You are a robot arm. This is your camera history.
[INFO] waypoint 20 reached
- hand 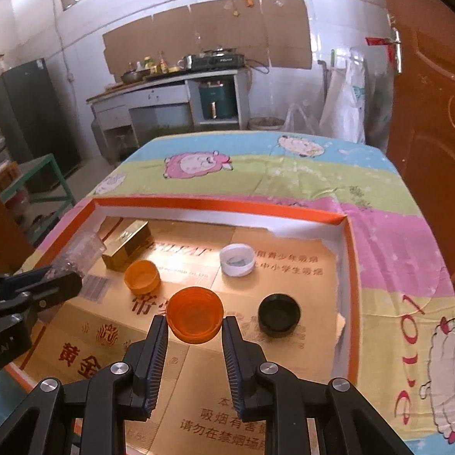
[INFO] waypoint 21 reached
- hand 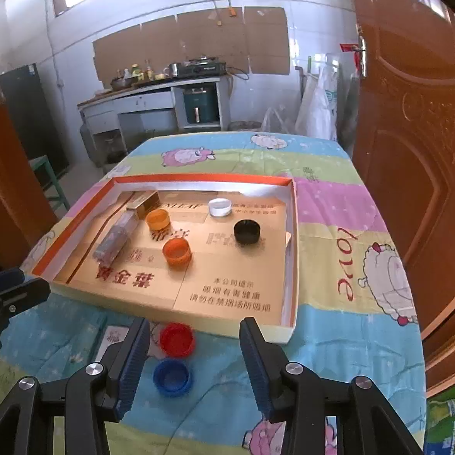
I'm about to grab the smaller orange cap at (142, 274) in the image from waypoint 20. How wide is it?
about 3.1 centimetres
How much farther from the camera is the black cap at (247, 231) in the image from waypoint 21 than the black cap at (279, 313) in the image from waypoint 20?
11.5 centimetres
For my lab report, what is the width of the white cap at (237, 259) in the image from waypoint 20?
about 3.0 centimetres
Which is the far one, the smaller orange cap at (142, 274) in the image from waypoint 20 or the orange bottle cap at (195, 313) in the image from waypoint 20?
the smaller orange cap
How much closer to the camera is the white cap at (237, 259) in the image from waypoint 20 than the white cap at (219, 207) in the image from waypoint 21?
10.6 centimetres
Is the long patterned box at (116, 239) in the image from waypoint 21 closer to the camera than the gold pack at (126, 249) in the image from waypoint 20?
no
